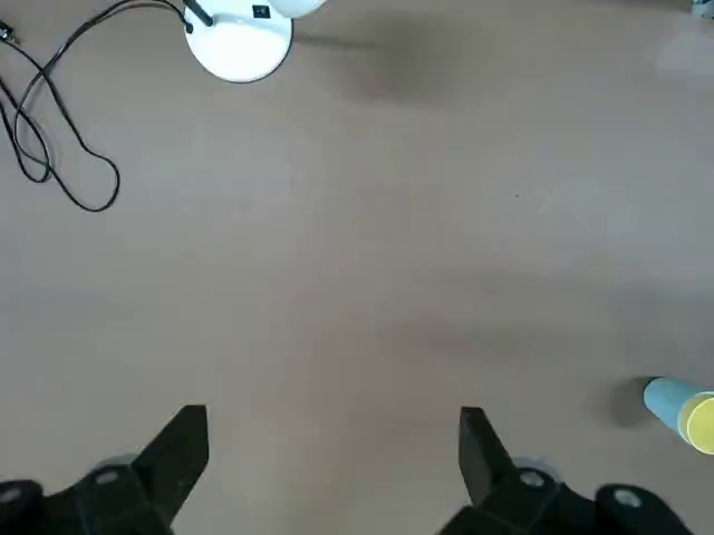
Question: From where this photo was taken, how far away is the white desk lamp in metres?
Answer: 0.556 meters

